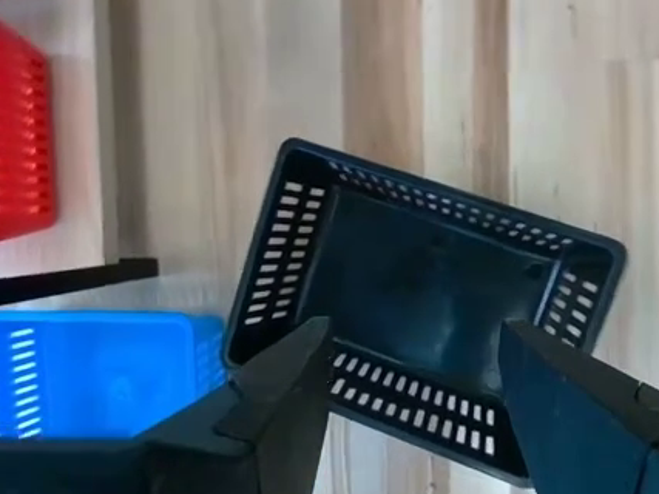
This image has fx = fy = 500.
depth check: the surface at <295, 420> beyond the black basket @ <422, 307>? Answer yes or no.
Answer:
No.
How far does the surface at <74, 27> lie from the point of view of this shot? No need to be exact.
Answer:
27 centimeters.
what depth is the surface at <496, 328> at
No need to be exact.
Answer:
26 centimeters.
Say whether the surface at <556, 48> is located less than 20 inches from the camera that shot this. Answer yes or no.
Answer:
Yes.
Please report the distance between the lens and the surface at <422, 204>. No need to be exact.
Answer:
25 centimeters.
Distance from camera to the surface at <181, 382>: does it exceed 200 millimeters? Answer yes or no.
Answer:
Yes.
